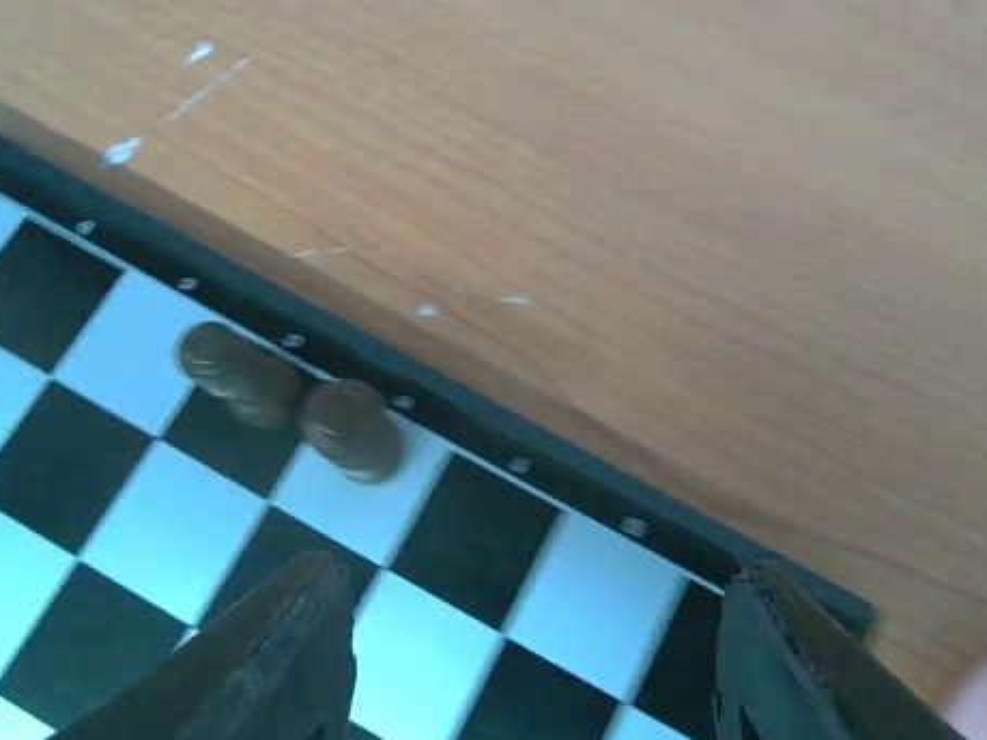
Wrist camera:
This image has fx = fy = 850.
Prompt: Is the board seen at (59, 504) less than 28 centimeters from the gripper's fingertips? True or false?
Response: true

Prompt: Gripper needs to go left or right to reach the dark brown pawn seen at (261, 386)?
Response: left

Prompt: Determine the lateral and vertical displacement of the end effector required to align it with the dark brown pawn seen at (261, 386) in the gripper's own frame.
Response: left by 6.2 centimeters and down by 2.3 centimeters

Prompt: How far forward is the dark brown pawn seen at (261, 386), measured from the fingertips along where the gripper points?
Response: about 8.5 centimeters

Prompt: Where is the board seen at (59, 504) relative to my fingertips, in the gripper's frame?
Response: left by 11.4 centimeters, down by 5.4 centimeters and forward by 8.3 centimeters

